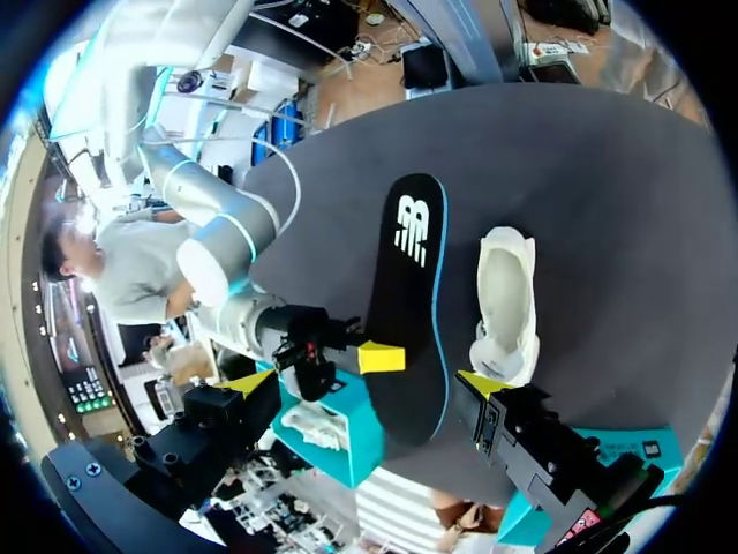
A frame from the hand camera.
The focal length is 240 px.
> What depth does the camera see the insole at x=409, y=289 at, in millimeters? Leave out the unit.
194
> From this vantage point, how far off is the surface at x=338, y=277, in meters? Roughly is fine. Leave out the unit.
0.58
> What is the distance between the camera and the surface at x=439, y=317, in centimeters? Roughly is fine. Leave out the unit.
45
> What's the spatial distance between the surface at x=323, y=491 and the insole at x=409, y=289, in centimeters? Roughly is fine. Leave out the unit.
370
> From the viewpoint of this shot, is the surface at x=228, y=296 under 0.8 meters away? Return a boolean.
True
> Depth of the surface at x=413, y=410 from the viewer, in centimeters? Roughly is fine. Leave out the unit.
20
